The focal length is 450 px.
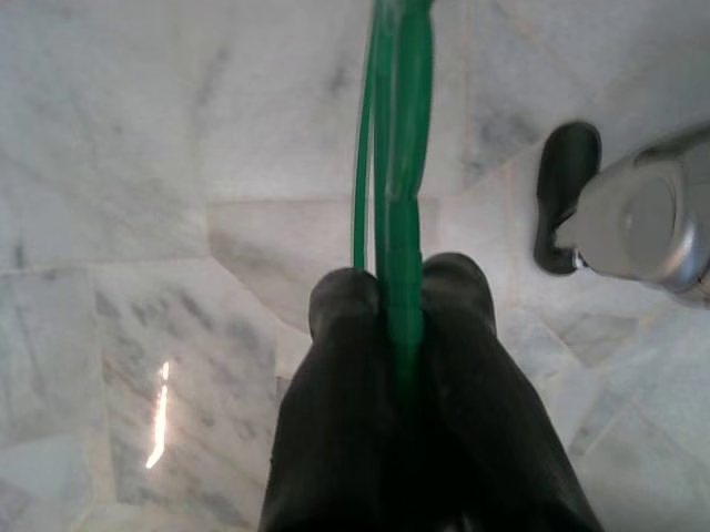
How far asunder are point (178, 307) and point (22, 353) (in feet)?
1.018

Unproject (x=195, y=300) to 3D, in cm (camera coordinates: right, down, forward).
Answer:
(-25.0, 5.6, 69.7)

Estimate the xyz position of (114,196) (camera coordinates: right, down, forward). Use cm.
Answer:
(-36.2, -10.3, 66.8)

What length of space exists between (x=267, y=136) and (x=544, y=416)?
608mm

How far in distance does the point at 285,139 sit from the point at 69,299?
0.451 metres

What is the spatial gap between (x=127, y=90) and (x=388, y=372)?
0.698 metres

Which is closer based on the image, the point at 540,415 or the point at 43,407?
the point at 540,415

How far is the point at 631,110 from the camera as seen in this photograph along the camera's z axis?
550 mm

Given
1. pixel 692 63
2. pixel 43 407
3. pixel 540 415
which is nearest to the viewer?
pixel 540 415

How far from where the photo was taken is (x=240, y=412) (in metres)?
0.739

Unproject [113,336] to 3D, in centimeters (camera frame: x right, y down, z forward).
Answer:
(-39.9, 11.8, 73.3)

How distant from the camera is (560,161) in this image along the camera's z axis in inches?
20.84

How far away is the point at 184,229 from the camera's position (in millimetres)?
670

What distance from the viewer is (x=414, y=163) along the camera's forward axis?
6.9cm

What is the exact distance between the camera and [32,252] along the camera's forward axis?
2.329ft

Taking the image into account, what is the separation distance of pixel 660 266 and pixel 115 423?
0.840 meters

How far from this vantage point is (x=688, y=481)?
26.42 inches

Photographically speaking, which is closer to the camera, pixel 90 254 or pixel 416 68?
pixel 416 68

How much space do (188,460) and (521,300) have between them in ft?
2.040

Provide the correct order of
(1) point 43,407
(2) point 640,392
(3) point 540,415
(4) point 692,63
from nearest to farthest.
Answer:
(3) point 540,415 < (4) point 692,63 < (2) point 640,392 < (1) point 43,407

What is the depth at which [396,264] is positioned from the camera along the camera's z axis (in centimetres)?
7.3

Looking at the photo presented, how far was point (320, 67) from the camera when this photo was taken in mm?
584

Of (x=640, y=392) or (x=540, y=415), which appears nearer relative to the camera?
(x=540, y=415)
